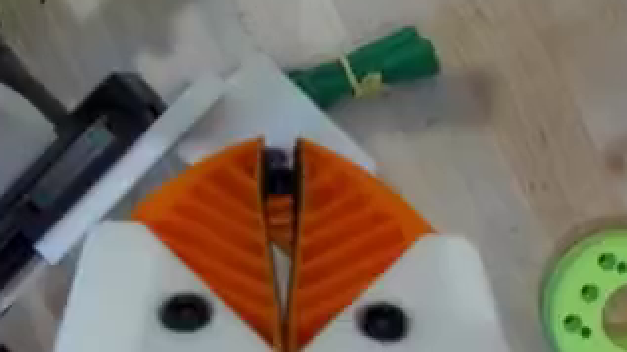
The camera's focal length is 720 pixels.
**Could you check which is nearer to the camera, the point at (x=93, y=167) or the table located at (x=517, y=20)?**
point at (x=93, y=167)

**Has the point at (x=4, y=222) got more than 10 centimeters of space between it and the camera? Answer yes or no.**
yes

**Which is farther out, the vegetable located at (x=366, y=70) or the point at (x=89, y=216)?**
vegetable located at (x=366, y=70)

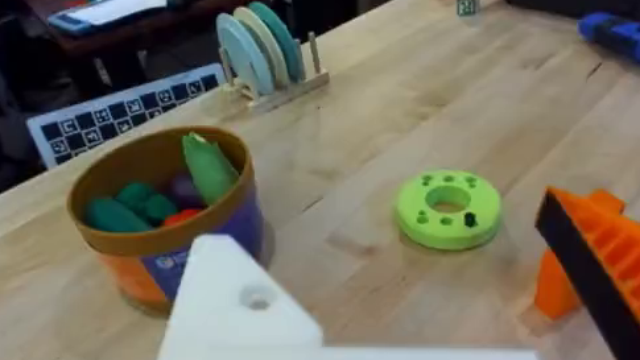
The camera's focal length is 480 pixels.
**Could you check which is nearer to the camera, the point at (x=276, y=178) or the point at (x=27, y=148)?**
point at (x=276, y=178)

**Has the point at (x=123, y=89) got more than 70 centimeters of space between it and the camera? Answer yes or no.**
yes

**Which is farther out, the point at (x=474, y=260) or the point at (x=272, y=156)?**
point at (x=272, y=156)

